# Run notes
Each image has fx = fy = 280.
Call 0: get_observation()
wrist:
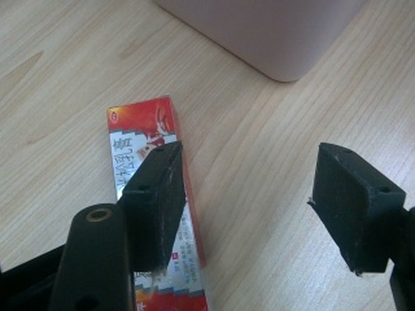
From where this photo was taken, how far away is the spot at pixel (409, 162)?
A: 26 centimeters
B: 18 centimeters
B: 18 centimeters
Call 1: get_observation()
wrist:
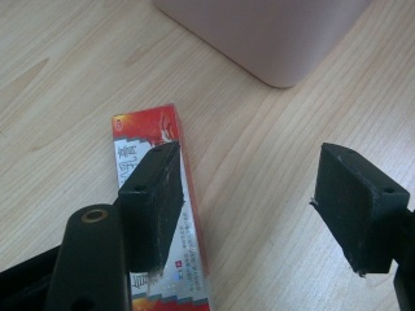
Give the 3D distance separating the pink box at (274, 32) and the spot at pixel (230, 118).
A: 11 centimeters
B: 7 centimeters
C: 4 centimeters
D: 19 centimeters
B: 7 centimeters
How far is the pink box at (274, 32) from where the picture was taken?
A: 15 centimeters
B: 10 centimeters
A: 15 centimeters
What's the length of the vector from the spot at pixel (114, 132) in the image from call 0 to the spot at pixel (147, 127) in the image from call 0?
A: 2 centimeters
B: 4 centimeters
A: 2 centimeters
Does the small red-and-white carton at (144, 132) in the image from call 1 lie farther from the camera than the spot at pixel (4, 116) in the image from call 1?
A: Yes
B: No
B: No
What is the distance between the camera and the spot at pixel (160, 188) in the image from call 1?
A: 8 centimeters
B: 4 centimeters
A: 8 centimeters
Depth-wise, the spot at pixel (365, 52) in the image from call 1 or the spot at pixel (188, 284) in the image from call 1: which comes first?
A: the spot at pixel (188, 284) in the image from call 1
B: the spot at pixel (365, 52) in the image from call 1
A: the spot at pixel (188, 284) in the image from call 1
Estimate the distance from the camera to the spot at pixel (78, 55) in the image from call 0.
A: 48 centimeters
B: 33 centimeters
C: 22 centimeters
C: 22 centimeters
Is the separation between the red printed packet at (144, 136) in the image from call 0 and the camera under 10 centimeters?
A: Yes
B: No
B: No
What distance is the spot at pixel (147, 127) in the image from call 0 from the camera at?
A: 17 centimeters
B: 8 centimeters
A: 17 centimeters
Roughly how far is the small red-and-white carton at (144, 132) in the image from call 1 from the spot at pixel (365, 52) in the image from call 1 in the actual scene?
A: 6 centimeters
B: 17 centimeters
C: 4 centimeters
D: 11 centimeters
B: 17 centimeters
